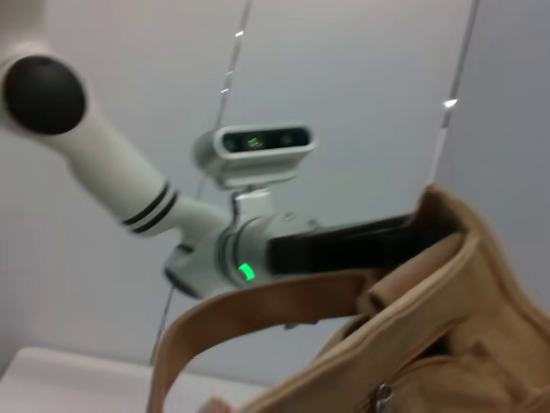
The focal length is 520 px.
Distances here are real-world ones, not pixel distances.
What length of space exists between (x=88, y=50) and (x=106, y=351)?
455 mm

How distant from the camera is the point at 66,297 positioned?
787mm

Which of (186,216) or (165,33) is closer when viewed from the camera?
(186,216)

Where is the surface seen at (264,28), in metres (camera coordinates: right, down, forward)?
(-0.027, -0.291, 0.851)

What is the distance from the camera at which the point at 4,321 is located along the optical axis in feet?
2.511

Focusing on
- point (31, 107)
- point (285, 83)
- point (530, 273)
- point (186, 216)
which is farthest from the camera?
point (285, 83)

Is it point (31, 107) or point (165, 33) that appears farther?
point (165, 33)

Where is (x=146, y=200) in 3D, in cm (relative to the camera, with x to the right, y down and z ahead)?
(-11.6, -0.7, 44.9)

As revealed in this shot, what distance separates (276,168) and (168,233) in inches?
18.61

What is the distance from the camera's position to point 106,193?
1.446 feet

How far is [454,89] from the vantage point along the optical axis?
0.957 meters

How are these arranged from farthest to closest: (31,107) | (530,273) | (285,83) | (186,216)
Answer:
(285,83), (530,273), (186,216), (31,107)

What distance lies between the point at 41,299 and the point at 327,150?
510mm

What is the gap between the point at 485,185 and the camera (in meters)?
0.831

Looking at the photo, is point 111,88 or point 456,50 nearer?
point 111,88

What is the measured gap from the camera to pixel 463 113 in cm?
92.9

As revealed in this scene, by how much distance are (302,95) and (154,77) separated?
24.4cm

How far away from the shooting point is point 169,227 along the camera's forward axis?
0.468 meters

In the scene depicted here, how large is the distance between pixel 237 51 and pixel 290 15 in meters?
0.109

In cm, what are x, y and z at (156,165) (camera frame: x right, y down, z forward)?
(-19.4, -6.6, 81.6)

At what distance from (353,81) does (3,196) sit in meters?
0.582

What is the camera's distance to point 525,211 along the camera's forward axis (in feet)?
2.441

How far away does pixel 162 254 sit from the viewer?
824 millimetres
